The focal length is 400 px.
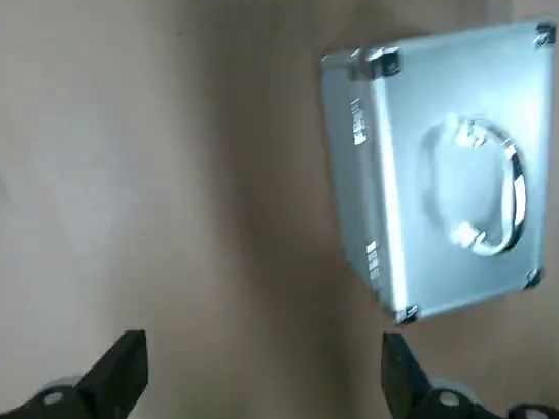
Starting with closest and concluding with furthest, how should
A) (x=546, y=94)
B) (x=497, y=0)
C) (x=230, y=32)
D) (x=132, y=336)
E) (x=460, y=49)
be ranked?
(x=132, y=336) < (x=460, y=49) < (x=546, y=94) < (x=230, y=32) < (x=497, y=0)

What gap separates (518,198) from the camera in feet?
0.98

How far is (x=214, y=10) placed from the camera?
1.314ft

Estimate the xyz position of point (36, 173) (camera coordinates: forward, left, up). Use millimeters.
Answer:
(421, 255, 38)

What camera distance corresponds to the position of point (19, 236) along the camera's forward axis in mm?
438

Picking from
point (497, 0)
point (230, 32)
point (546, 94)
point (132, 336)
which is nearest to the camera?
point (132, 336)

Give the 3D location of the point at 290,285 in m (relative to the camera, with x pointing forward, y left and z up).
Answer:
(0.510, -0.015, -0.097)

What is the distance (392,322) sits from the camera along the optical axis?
55.4 centimetres

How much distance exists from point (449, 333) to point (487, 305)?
0.07 metres

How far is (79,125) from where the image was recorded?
413mm

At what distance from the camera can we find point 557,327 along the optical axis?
0.61 meters

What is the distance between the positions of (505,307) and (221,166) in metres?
0.46

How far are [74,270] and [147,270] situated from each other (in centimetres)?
8.0

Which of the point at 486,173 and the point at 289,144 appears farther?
the point at 289,144

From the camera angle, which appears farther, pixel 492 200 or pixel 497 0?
pixel 497 0

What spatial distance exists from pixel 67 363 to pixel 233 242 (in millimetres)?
256

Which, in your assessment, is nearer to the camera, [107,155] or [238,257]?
[107,155]

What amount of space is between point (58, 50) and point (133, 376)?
0.37m

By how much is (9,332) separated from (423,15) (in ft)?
1.95

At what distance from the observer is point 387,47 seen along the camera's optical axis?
0.29m

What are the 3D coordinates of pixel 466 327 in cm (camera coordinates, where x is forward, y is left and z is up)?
(57.7, -27.5, -17.4)

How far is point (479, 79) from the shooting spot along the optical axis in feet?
1.01

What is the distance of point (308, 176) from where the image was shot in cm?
46.9
